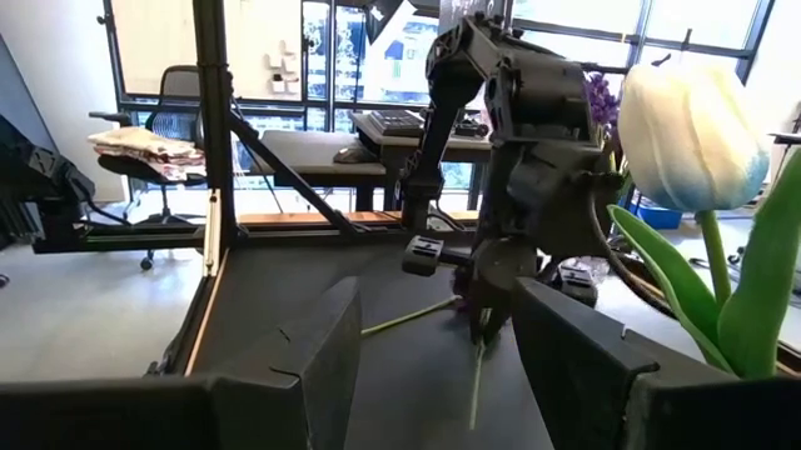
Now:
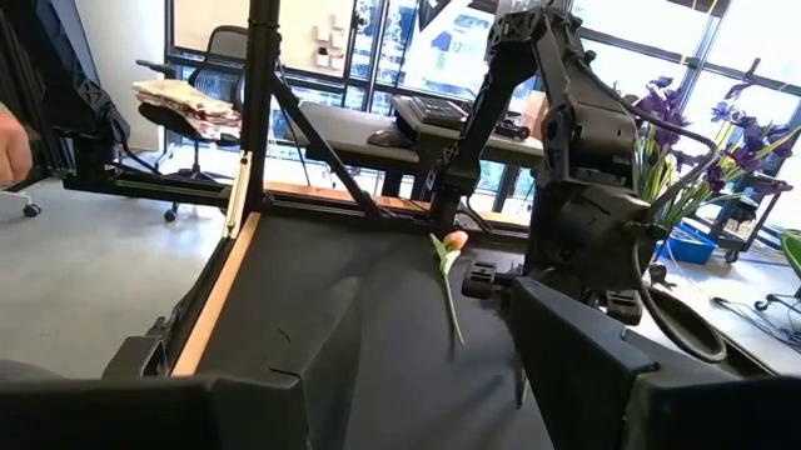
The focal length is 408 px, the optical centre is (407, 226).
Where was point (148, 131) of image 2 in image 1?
[111, 183]
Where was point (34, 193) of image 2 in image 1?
[1, 262]
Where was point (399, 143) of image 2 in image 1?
[365, 157]
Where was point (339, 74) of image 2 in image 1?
[297, 97]
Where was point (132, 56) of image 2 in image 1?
[82, 110]
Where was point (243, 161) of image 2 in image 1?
[212, 199]
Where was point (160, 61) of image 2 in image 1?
[114, 110]
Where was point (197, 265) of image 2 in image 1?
[180, 309]
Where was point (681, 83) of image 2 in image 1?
[627, 59]
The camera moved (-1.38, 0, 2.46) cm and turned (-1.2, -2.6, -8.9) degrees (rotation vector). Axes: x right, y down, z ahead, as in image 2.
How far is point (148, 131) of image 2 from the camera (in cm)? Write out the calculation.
In image 1: (111, 183)
Lens distortion: small
Corrected for the turn = (111, 183) rotated by (1.2, 2.6, 8.9) degrees = (148, 133)
Disparity in y = 133 − 131 = 2 px, too small to triangulate
Depth by eye ≈ 303.8 cm
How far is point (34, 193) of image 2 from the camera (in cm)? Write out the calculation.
In image 1: (1, 262)
Lens distortion: small
Corrected for the turn = (1, 262) rotated by (1.2, 2.6, 8.9) degrees = (36, 193)
Disparity in x = 36 − 34 = 2 px, too small to triangulate
Depth by eye ≈ 240.1 cm
